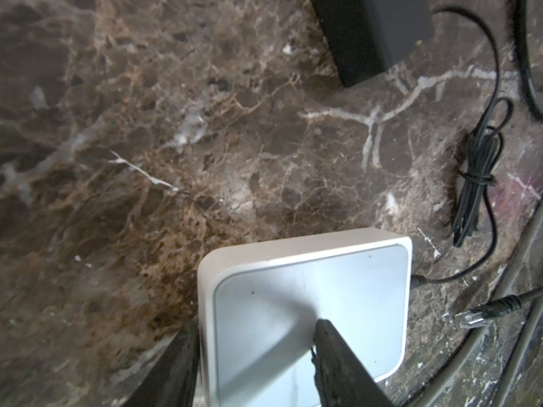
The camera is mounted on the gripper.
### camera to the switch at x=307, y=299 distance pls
9.3 cm

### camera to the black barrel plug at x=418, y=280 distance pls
16.1 cm

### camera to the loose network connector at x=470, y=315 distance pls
17.9 cm

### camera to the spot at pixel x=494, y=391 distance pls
23.4 cm

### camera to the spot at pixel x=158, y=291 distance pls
9.0 cm

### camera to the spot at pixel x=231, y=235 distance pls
10.1 cm

